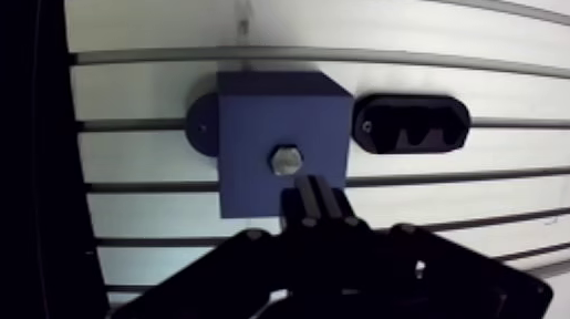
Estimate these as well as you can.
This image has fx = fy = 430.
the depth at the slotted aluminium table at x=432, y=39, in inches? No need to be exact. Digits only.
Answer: 12
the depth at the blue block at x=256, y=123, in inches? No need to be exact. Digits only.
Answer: 9
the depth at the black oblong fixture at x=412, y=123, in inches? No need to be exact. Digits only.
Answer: 11
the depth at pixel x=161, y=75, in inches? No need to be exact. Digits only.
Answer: 11
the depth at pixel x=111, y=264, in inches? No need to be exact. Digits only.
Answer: 13
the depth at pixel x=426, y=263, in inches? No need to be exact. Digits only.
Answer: 5
